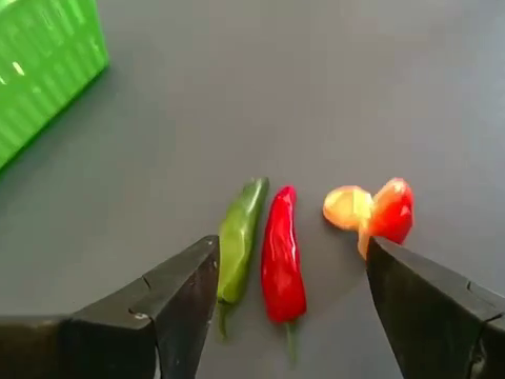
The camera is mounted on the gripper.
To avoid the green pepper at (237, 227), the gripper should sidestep right.
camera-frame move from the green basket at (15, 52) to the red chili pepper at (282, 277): 10.1 centimeters to the right, 8.3 centimeters down and 1.1 centimeters back
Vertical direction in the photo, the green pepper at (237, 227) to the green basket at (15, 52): up.
